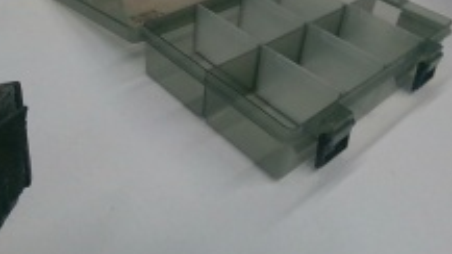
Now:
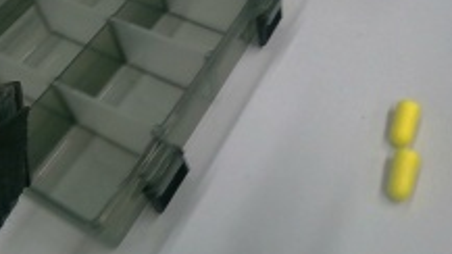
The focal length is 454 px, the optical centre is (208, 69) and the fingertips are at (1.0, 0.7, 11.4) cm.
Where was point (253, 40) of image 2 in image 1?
[406, 84]
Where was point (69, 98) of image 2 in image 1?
[266, 63]
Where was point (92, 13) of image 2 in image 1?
[293, 17]
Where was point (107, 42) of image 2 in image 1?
[296, 41]
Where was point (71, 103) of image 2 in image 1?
[264, 68]
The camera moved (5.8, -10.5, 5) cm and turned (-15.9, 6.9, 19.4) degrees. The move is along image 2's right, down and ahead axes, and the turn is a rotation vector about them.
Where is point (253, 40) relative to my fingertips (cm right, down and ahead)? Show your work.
Same point in image 1: (406, 84)
Lens distortion: small
With the camera's turn undone = (406, 84) rotated by (15.9, -6.9, -19.4) degrees = (325, -99)
Disparity in y = -99 - 40 = -139 px
Pixels from centre = -99 - 69 = -168 px
Depth = (focal length * move down - pixels from centre * move ahead) / disparity = (454 * (-10.5) - (-168) * 5) / (-139) = (-4767 - (-840)) / (-139) = -3927 / (-139) = 28.3 cm
Right of the camera = (x - centre x) * depth / focal length = (253 - 208) * 28.3 / 454 = 2.8 cm
Down from the camera = (y - centre y) * depth / focal length = (40 - 69) * 28.3 / 454 = -1.8 cm
Offset = (right, down, depth) - fingertips = (2.8, -1.8, 28.3) - (1.0, 0.7, 11.4) = (1.8, -2.5, 16.9) cm
If I closed now, would that point be between the fingertips? no
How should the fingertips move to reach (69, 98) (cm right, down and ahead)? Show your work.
Same point in image 1: (266, 63)
Lens distortion: small
With the camera's turn undone = (266, 63) rotated by (15.9, -6.9, -19.4) degrees = (186, -75)
Disparity in y = -75 - 98 = -173 px
Pixels from centre = -75 - 69 = -144 px
Depth = (focal length * move down - pixels from centre * move ahead) / disparity = (454 * (-10.5) - (-144) * 5) / (-173) = (-4767 - (-720)) / (-173) = -4047 / (-173) = 23.4 cm
Right of the camera = (x - centre x) * depth / focal length = (69 - 208) * 23.4 / 454 = -7.2 cm
Down from the camera = (y - centre y) * depth / focal length = (98 - 69) * 23.4 / 454 = 1.5 cm
Offset = (right, down, depth) - fingertips = (-7.2, 1.5, 23.4) - (1.0, 0.7, 11.4) = (-8.2, 0.8, 12.0) cm
If I closed now, would that point be between the fingertips? no
